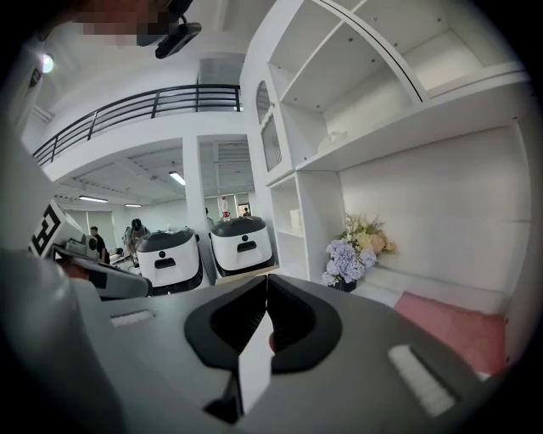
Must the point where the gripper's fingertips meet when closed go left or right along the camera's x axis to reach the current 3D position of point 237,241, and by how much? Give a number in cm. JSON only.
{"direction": "left", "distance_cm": 27.4}

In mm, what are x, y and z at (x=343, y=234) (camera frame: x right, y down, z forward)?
(305, 83, 495)

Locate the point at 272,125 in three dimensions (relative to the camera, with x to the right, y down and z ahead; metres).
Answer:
(0.010, -0.428, 0.545)

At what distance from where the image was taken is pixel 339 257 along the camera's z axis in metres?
0.34

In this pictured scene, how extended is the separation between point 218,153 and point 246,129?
1032 mm

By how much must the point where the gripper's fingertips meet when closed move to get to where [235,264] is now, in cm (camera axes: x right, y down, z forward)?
(-29.9, 38.3, 94.1)

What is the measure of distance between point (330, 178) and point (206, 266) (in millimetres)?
1832

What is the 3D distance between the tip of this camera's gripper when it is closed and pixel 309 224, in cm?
41.5

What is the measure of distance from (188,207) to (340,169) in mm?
1790

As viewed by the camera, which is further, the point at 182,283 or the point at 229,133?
the point at 229,133

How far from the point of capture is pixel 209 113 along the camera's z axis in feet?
5.25

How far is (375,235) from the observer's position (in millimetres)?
400

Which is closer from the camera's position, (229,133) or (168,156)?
(229,133)

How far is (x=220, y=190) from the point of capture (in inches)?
174.23

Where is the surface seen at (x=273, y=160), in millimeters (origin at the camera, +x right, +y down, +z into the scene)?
(14, -267, 603)

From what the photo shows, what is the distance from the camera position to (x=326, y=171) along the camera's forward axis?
531mm

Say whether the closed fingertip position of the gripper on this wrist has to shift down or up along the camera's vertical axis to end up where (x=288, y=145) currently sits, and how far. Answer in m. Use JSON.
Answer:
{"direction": "up", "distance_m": 0.322}

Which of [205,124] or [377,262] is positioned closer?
[377,262]

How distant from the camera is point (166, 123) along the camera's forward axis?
54.93 inches

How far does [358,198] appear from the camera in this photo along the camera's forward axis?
49.7 centimetres

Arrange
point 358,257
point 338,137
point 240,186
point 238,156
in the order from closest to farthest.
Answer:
point 358,257 → point 338,137 → point 238,156 → point 240,186

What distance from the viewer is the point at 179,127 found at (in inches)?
57.99

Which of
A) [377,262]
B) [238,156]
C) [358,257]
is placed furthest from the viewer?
[238,156]

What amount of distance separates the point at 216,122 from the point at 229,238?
181.2cm

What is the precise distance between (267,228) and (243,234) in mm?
528

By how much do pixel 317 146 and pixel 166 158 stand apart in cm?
326.2

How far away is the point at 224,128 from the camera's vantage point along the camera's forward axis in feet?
5.59
